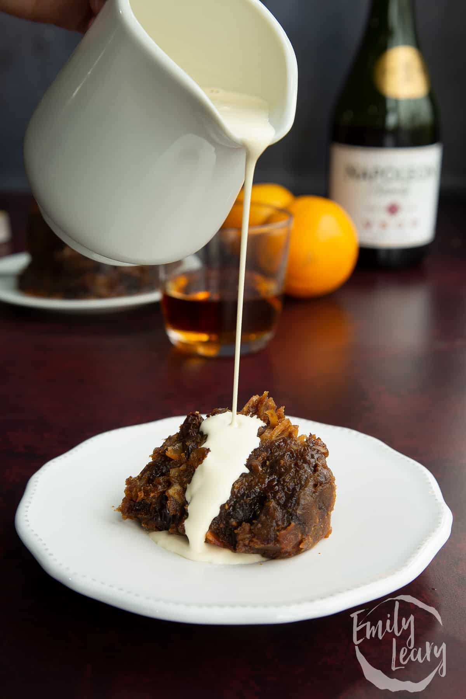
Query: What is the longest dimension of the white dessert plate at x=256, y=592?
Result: 18.3 centimetres
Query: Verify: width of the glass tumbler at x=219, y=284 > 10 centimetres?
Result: Nope
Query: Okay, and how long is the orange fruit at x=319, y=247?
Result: 7.3 centimetres
